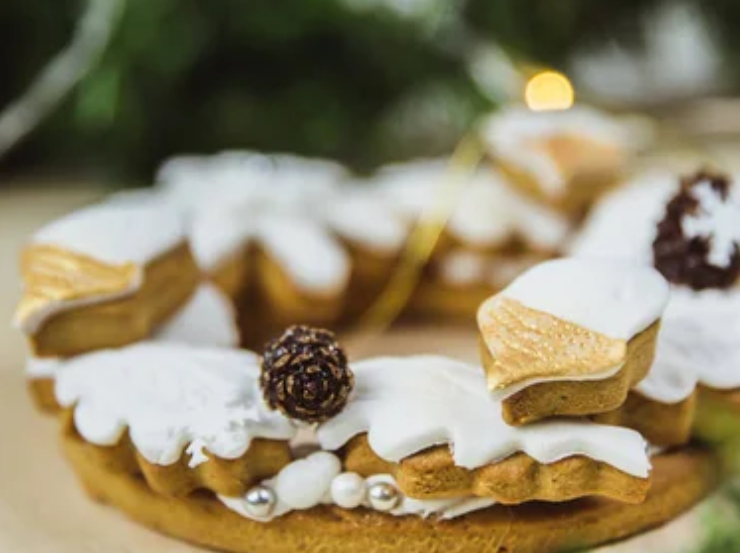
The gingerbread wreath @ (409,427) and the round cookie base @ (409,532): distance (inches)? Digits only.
1.0
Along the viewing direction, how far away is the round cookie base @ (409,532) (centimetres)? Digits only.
39.1
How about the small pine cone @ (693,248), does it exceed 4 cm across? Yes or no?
No
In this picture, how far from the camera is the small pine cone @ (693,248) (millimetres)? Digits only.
437
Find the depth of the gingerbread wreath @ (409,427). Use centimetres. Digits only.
38.1
